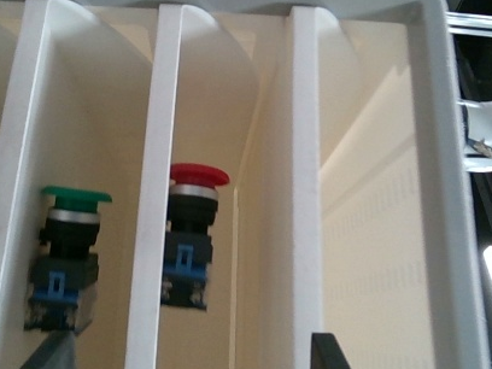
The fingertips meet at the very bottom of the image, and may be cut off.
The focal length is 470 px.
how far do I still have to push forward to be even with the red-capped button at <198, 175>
Roughly 4.1 in
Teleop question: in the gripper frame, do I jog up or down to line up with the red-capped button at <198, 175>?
Up
